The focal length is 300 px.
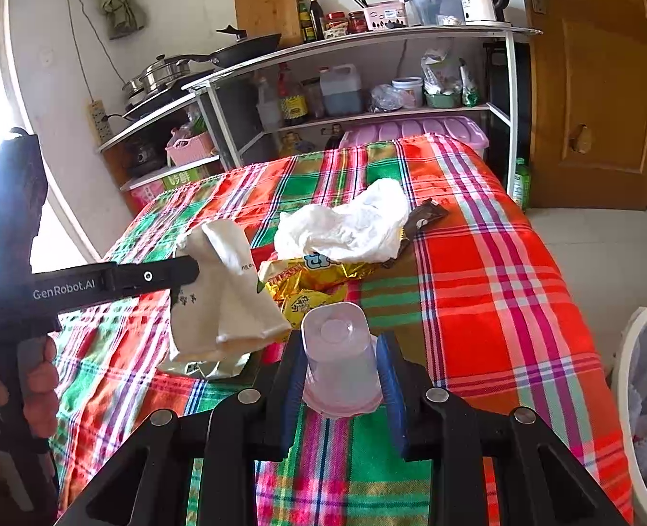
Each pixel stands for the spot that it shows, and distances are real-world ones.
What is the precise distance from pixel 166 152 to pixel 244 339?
4.366 ft

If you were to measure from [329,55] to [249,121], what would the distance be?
449 mm

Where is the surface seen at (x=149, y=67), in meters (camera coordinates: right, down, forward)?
(-0.763, -0.836, 0.893)

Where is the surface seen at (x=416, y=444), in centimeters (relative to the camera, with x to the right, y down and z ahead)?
(2.3, 4.6, 6.2)

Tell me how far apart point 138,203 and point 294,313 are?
1498mm

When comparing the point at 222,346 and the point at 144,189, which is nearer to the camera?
the point at 222,346

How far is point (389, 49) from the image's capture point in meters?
1.00

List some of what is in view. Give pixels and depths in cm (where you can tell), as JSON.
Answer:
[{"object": "bin", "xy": [629, 376]}, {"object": "plaid cloth", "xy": [485, 290], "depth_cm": 18.2}, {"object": "clear plastic cup", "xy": [340, 356]}, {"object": "crumpled paper bag", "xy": [226, 294], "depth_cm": 17.1}]

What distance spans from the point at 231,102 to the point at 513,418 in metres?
1.22

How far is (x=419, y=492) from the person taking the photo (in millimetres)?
104

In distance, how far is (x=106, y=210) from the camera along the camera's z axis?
1160mm

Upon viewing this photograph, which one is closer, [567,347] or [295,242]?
[567,347]

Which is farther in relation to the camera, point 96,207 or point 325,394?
point 96,207

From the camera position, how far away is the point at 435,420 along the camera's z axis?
0.07m

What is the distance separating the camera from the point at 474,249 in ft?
0.70

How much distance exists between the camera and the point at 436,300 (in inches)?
7.42

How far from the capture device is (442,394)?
75 millimetres

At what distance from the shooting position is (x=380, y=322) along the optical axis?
19.0 centimetres
